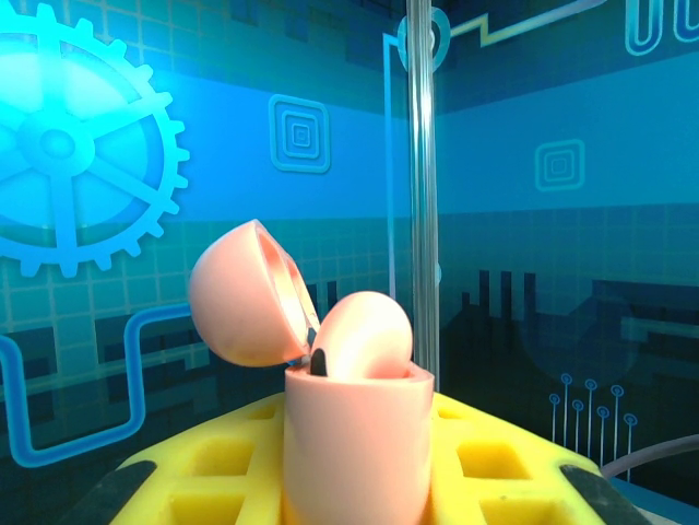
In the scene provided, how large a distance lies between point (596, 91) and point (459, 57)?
0.262 m

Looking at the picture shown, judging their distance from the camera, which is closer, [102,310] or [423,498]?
[423,498]

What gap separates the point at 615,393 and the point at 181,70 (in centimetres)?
76.7

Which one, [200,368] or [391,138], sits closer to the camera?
[200,368]

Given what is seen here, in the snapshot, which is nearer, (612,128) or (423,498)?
(423,498)

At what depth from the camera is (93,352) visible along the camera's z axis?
490 millimetres

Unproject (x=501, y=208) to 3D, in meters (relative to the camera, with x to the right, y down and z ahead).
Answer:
(0.268, -0.094, 0.745)

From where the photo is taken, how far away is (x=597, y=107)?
0.621 m

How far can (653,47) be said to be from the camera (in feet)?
1.863

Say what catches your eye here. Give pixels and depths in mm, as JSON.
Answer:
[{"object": "salmon-pink charging case", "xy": [352, 439], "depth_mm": 49}]

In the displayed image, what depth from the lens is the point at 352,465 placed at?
49 millimetres

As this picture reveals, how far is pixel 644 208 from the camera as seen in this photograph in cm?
58.8

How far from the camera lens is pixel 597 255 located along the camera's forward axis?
0.637 m

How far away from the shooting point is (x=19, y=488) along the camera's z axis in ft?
1.459

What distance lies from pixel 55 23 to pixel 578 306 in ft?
2.569

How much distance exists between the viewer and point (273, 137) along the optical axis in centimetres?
64.3

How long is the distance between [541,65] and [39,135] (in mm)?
702

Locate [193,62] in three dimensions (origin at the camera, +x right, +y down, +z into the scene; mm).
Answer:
(-206, -264, 560)
